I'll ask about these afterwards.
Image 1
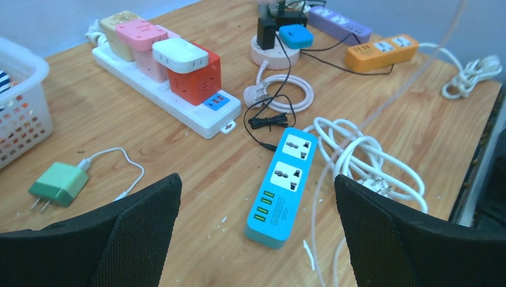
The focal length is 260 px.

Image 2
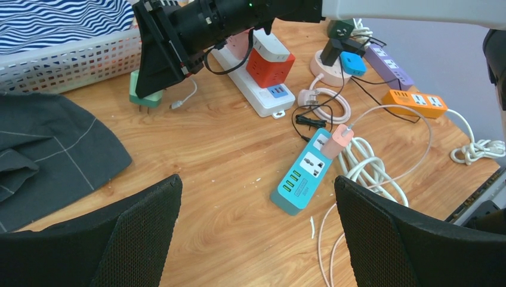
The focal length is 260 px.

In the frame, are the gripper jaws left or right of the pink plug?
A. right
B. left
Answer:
B
